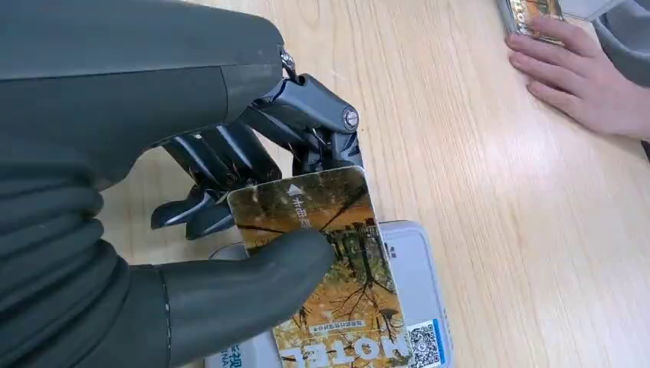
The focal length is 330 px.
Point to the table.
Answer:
[474,191]

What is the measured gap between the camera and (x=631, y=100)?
23.9 centimetres

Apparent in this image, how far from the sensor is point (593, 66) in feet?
0.785

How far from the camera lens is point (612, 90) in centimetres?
23.9

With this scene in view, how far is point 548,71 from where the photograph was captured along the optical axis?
0.804 feet

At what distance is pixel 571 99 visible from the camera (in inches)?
9.59

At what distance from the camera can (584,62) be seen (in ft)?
0.787

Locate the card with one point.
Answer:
[354, 277]

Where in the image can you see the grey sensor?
(418, 284)

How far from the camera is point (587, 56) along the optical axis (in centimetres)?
24.2

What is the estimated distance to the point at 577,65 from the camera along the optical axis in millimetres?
240
